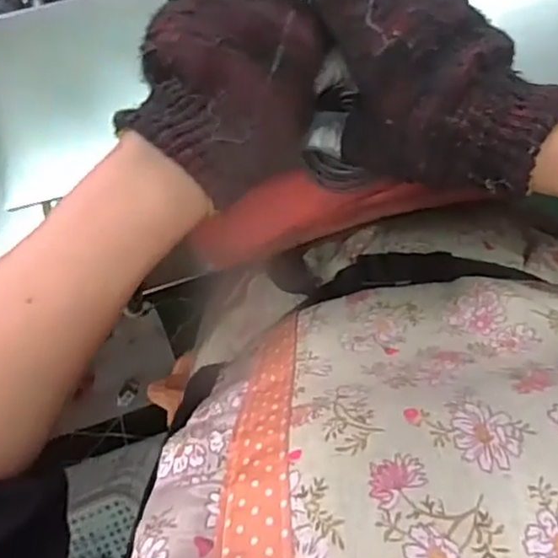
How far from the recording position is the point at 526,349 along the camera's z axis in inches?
10.45

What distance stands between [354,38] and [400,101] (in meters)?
0.040

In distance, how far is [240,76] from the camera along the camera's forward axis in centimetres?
28.5

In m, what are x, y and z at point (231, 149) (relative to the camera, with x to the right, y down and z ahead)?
(-0.022, -0.066, 0.295)

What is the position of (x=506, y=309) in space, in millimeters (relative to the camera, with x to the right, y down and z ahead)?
(109, 12, 287)

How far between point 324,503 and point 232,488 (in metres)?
0.035

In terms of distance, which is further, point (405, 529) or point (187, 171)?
point (187, 171)

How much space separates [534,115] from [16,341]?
0.261 m

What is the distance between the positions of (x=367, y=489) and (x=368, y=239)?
20.5cm

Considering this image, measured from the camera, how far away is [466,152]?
0.281m

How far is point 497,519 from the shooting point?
20.5 cm

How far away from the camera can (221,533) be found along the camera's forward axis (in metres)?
0.216

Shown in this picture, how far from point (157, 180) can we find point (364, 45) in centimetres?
12.1

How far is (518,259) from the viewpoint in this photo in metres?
0.380

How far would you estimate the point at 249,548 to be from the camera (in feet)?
0.686

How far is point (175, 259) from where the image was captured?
0.484 meters

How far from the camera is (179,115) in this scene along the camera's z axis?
0.293 metres

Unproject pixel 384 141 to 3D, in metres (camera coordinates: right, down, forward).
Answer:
(0.054, -0.072, 0.299)

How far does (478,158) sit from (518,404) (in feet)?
0.383

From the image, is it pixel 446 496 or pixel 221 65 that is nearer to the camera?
pixel 446 496
